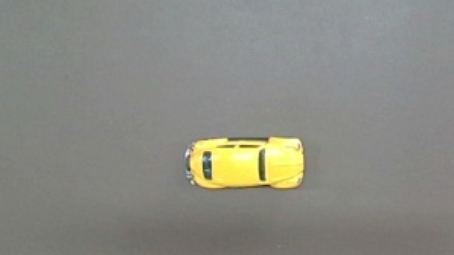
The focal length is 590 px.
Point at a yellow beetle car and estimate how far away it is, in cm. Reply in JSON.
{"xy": [217, 161], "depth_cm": 53.2}
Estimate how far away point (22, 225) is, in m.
0.58
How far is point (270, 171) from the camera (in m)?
0.54
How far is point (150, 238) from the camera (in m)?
0.58
